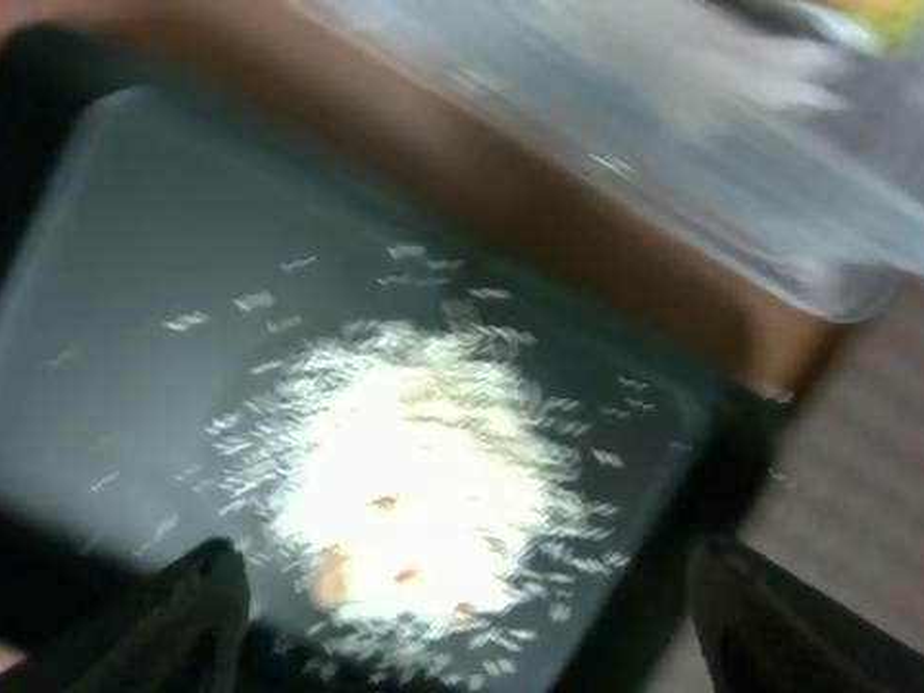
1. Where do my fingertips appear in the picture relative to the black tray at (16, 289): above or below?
below
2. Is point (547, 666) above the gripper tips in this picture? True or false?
false
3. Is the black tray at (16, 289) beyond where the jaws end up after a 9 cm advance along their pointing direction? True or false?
true
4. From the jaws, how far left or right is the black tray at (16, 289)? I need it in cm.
15.7 cm left
